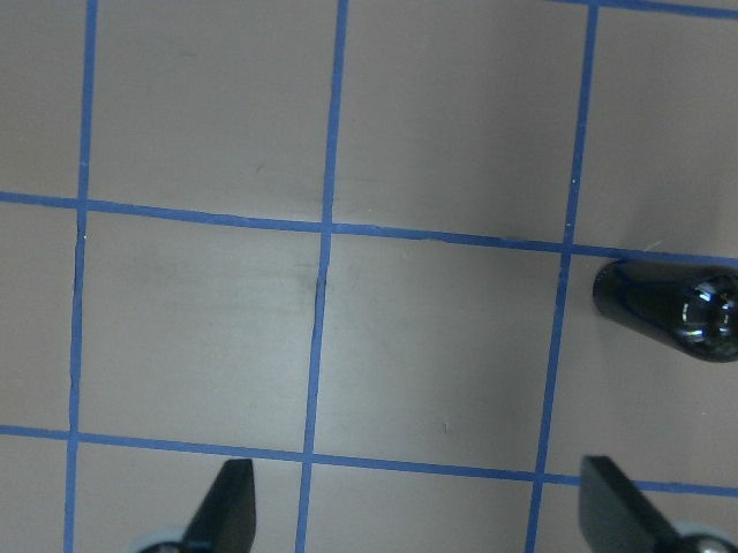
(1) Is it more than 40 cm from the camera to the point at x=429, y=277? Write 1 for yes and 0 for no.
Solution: 1
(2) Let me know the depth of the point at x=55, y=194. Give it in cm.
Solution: 52.8 cm
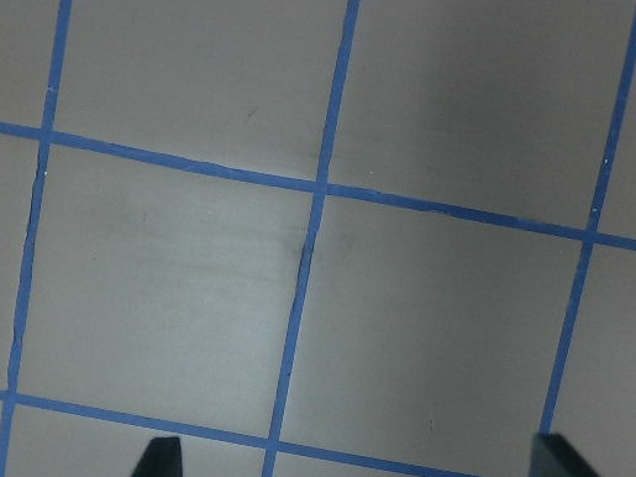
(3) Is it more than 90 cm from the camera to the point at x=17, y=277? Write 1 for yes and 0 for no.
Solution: 0
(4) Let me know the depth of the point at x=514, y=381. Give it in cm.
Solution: 52.1 cm
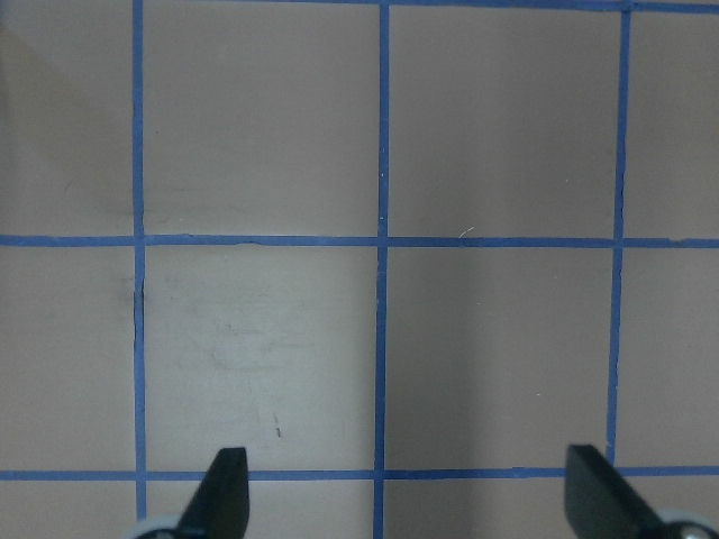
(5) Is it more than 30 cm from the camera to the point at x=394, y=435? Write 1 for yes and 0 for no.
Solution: 1
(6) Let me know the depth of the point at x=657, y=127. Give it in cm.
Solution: 53.0 cm
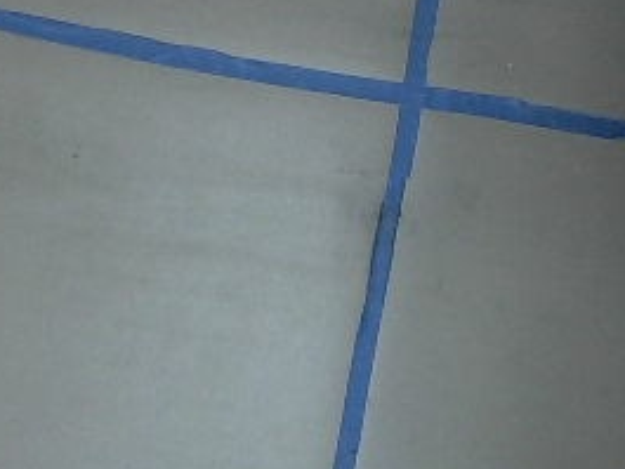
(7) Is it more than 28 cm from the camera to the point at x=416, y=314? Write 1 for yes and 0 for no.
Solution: 1
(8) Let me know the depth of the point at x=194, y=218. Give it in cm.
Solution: 51.2 cm
